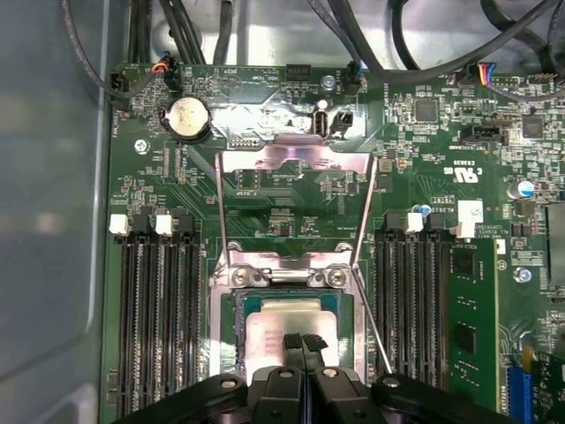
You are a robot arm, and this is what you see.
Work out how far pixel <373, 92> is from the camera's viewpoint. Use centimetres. 18.3 centimetres
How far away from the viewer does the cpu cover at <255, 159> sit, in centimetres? 17.5 centimetres
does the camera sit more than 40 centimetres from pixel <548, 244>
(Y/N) N
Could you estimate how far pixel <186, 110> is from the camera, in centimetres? 17.3 centimetres
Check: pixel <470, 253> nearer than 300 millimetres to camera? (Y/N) Y
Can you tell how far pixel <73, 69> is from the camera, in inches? 5.8 inches
